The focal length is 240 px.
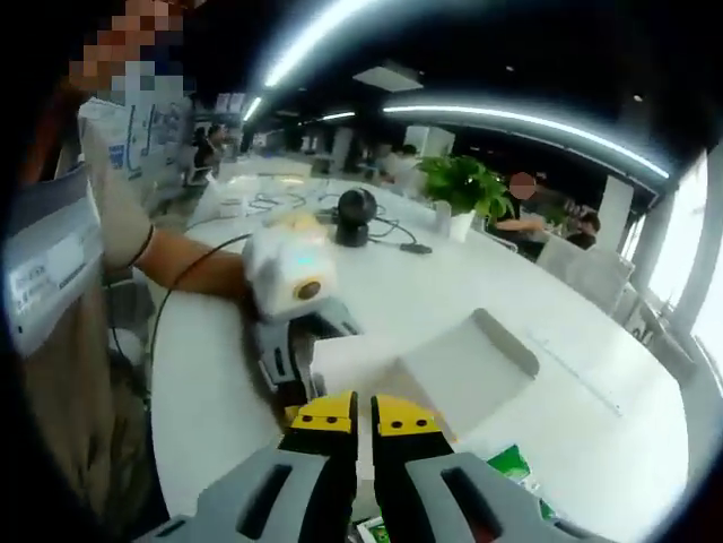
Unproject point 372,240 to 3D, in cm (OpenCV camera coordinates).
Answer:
(-0.2, -10.4, 64.5)

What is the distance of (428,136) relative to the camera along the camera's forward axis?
4.173 m

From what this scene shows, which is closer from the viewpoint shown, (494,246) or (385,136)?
(494,246)

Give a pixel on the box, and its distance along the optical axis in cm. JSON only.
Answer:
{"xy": [395, 361], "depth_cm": 18.7}

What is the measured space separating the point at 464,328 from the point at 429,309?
8.43 inches

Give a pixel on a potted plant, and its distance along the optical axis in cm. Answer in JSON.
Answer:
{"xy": [470, 186], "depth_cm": 68.6}

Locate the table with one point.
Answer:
(599, 430)

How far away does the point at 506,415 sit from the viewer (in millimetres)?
225

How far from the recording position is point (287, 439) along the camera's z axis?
6.4 centimetres

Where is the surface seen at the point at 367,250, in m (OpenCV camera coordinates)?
(-0.013, -0.068, 0.578)

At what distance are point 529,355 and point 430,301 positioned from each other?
0.284m

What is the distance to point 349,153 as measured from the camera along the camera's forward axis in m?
4.504

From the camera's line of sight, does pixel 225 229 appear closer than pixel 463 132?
Yes

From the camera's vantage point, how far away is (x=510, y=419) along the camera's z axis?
21.9 centimetres

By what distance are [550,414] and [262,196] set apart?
1102mm

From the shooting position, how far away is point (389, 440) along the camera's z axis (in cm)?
7.0

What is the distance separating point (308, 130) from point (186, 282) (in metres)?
5.042

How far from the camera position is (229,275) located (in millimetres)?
296

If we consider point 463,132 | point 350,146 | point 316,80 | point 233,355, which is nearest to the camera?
point 233,355

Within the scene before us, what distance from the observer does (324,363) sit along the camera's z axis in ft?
0.544
